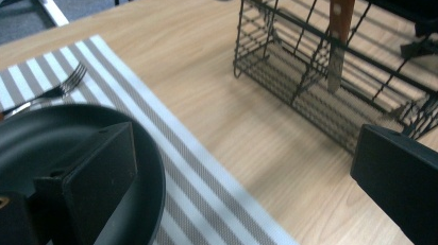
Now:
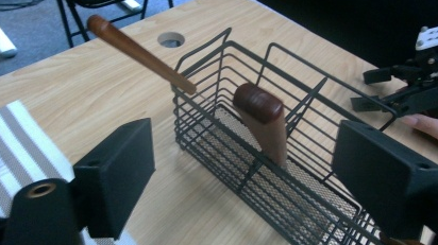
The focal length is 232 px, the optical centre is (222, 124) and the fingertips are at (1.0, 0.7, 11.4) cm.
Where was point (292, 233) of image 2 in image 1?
[346, 141]
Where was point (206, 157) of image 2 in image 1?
[265, 79]
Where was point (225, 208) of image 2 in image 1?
[277, 124]
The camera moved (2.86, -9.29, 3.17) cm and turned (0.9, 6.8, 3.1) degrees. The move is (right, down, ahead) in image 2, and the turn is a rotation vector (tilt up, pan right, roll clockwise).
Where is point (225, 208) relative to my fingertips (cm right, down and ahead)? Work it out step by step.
Same point in image 1: (277, 124)
Lens distortion: small
Corrected for the turn = (277, 124) rotated by (-0.9, -6.8, -3.1) degrees = (249, 125)
Parallax in y = 125 - 208 = -83 px
Pixels from centre = 125 - 124 = 1 px
Depth = (focal length * move down - pixels from centre * move ahead) / parallax = (232 * (-9.29) - 1 * 3.17) / (-83) = (-2155.28 - 3.17) / (-83) = -2158.45 / (-83) = 26.0 cm
Right of the camera = (x - centre x) * depth / focal length = (225 - 222) * 26.0 / 232 = 0.3 cm
Down from the camera = (y - centre y) * depth / focal length = (208 - 124) * 26.0 / 232 = 9.4 cm
From the fingertips = (right, down, depth) - fingertips = (0.3, 9.4, 26.0) - (1.0, 0.7, 11.4) = (-0.7, 8.7, 14.6) cm
Would closing now pinch that exact spot? no
